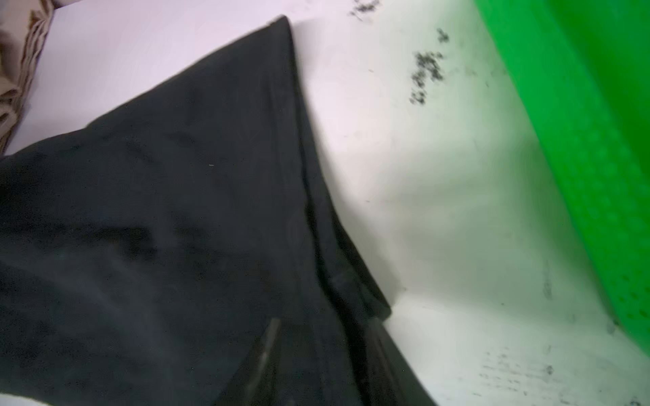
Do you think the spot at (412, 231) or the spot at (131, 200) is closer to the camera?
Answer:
the spot at (412, 231)
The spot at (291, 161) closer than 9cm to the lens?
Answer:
nope
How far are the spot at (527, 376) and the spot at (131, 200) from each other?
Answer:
33.2cm
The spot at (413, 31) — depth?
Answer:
19.8cm
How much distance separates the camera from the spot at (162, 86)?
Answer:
25.1cm
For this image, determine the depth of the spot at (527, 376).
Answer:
13.0cm
